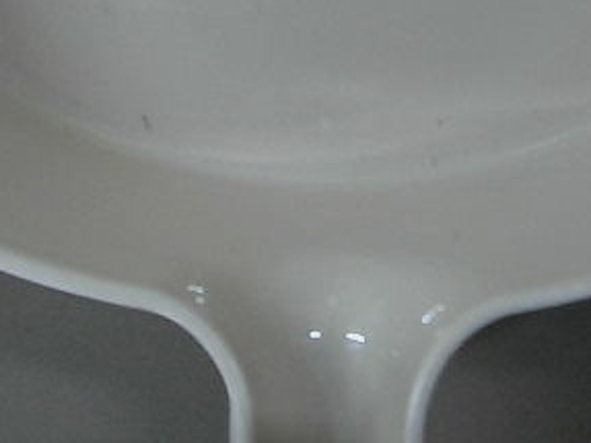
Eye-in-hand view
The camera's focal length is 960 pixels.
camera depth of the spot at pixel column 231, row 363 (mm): 146
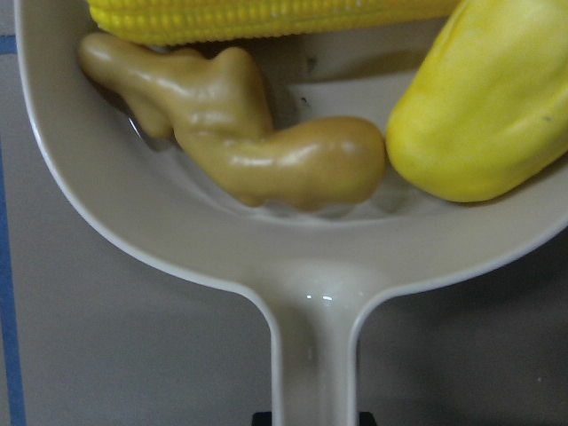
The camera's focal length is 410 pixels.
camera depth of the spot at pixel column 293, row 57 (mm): 191
